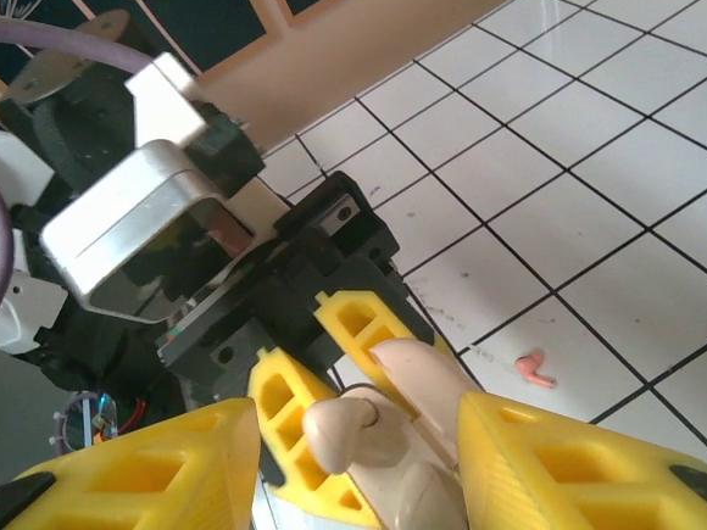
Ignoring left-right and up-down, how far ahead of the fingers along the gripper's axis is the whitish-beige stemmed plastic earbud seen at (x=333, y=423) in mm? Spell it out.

Nine millimetres

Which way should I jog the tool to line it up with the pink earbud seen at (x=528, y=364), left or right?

Right

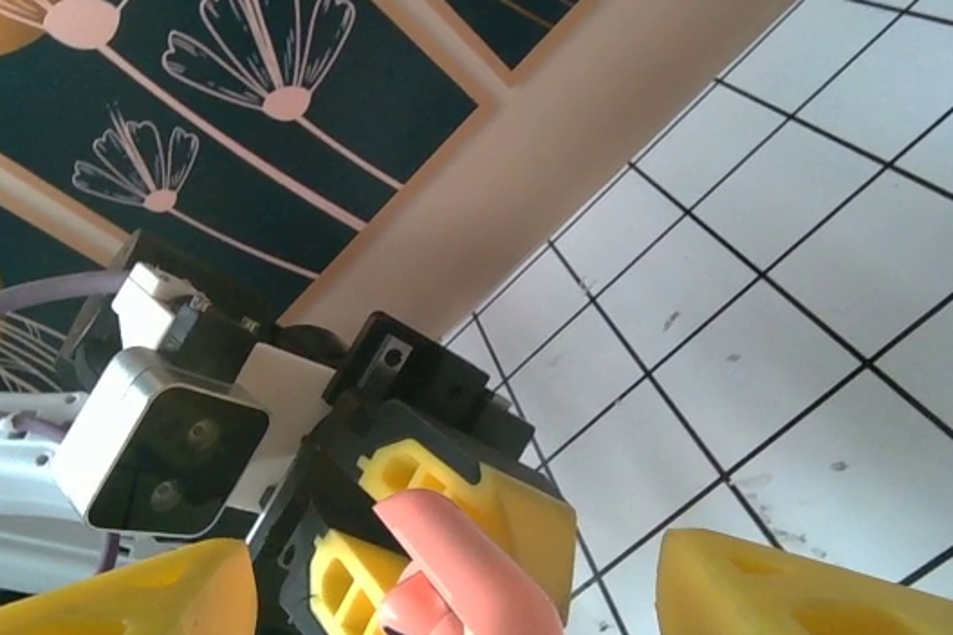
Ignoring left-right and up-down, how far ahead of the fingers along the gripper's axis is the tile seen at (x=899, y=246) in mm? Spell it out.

Three hundred nineteen millimetres

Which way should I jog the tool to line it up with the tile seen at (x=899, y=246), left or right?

Right

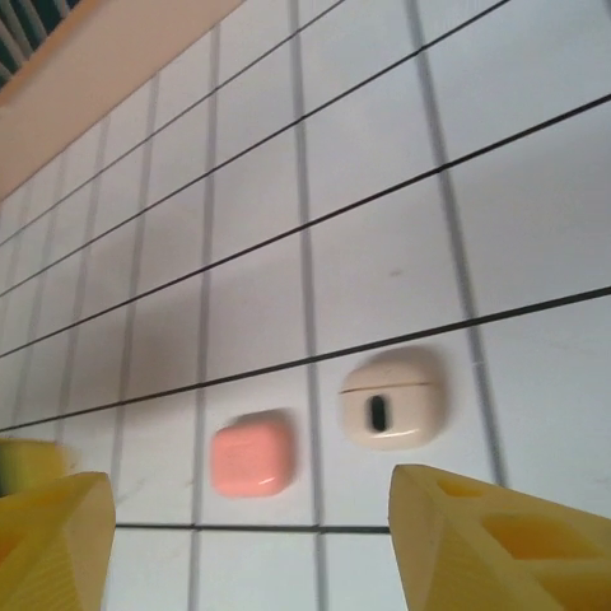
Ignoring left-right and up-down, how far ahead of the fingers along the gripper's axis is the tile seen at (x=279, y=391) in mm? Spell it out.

Two hundred five millimetres

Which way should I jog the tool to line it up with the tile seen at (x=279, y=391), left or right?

Right

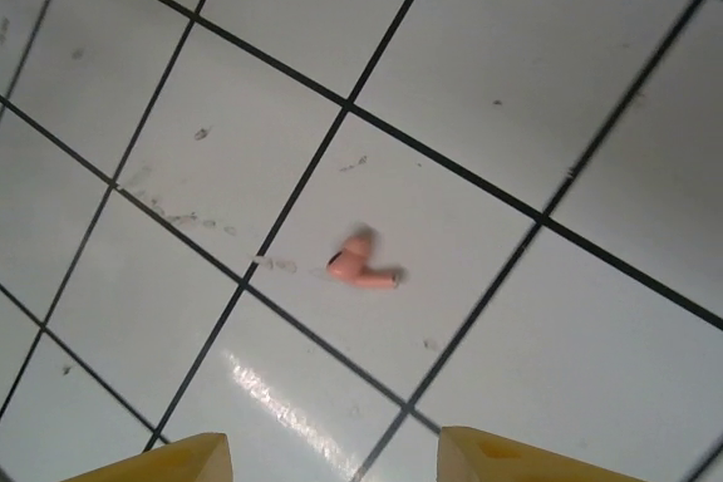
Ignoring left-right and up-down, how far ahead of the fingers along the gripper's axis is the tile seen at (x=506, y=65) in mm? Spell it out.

One hundred fifty-five millimetres

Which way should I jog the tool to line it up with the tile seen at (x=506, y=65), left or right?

Right

